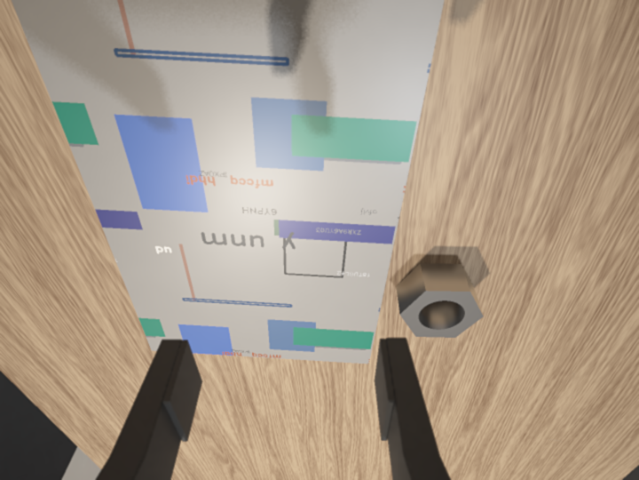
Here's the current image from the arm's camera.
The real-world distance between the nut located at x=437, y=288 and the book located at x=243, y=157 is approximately 4.6 in.
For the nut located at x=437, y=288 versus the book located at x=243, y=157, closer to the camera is the book.
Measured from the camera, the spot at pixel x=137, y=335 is 10.9 in away.
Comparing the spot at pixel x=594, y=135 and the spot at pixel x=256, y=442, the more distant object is the spot at pixel x=256, y=442.
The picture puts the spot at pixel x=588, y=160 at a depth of 7.0 in.
